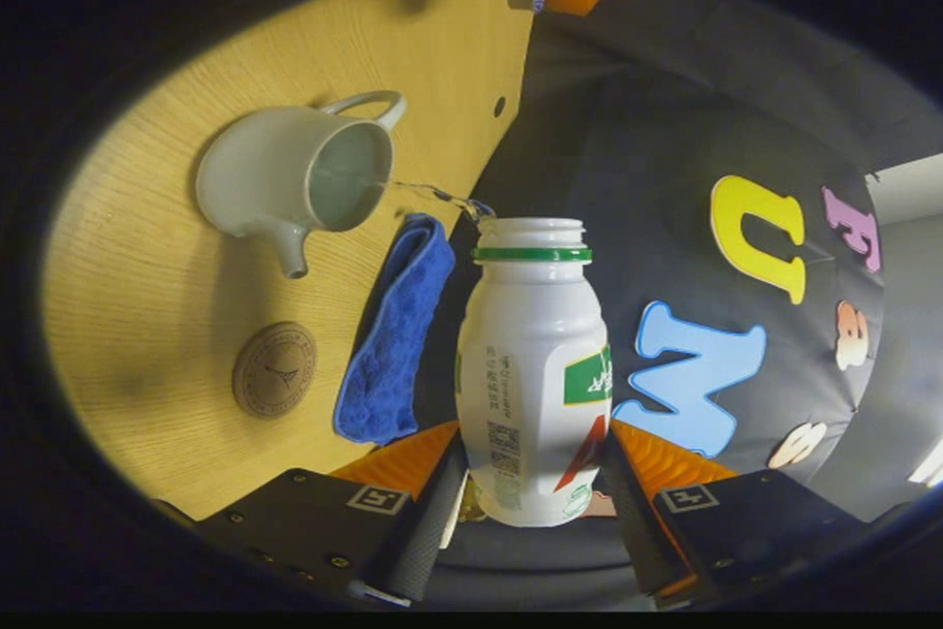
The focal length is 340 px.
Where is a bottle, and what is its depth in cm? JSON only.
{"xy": [532, 341], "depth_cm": 9.7}
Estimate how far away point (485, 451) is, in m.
0.117
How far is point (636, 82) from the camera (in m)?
0.527
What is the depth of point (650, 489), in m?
0.084
